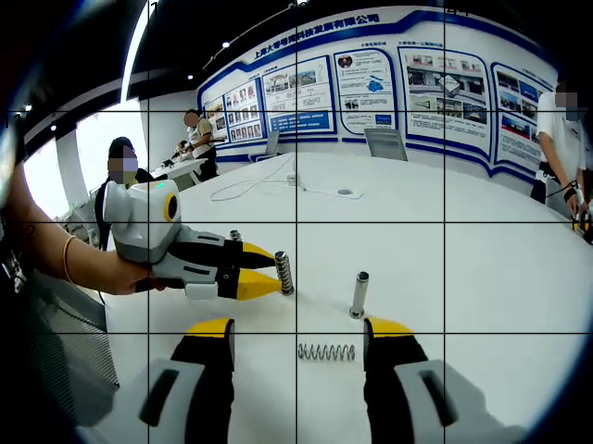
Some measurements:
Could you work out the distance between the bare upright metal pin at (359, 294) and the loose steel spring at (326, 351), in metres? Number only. 0.06
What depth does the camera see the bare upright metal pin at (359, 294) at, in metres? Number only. 0.17
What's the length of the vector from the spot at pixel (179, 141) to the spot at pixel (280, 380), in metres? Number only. 4.99
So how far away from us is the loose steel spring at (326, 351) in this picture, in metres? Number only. 0.16
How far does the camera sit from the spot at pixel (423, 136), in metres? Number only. 1.53
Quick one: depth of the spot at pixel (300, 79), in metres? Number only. 2.00
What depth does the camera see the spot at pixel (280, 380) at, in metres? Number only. 0.13
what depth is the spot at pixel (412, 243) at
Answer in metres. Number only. 0.28
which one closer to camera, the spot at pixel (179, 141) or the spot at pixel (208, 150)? spot at pixel (208, 150)
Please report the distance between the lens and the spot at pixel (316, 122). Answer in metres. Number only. 2.24
